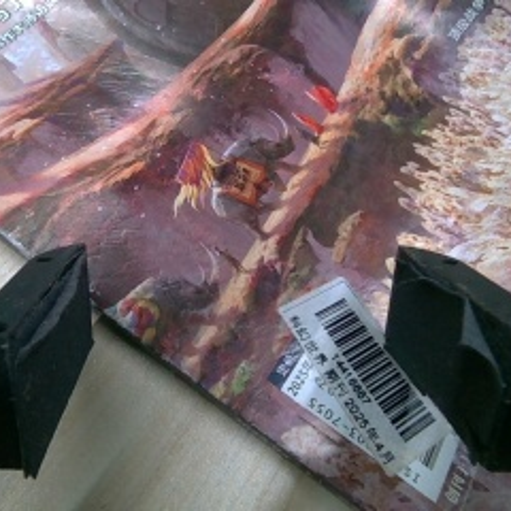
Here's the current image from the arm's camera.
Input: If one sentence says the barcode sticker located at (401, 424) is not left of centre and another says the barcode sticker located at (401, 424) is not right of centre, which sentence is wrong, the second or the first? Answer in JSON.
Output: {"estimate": "the second"}
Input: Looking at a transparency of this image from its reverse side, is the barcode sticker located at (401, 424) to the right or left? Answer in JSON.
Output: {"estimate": "left"}
